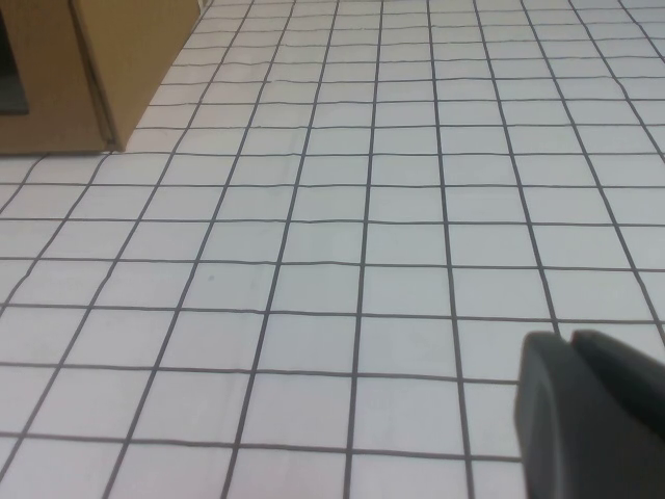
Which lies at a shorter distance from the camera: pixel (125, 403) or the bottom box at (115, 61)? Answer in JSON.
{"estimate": "pixel (125, 403)"}
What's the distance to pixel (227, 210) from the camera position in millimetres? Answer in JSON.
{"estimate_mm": 401}
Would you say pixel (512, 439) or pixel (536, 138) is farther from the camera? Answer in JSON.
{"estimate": "pixel (536, 138)"}
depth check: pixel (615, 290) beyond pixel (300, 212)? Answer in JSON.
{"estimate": false}
